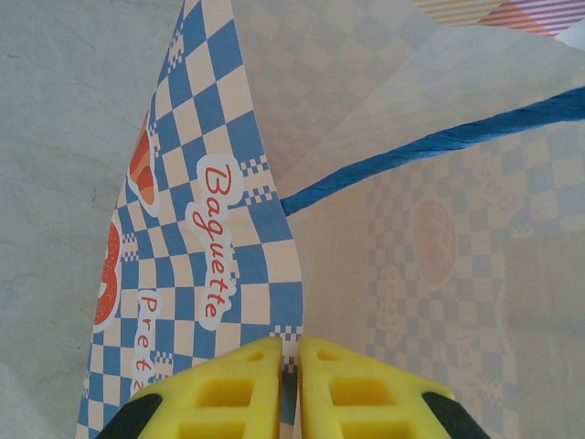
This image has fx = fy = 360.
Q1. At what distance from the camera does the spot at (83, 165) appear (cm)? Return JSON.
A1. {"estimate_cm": 31.4}

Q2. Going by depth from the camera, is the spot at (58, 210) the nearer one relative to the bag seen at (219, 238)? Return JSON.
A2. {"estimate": false}

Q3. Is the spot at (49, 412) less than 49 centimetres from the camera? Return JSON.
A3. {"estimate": true}

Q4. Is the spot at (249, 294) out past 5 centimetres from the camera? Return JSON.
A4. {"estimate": true}

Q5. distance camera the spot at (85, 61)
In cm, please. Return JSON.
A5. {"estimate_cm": 33.3}

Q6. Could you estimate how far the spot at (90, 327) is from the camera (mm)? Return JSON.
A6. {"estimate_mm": 292}

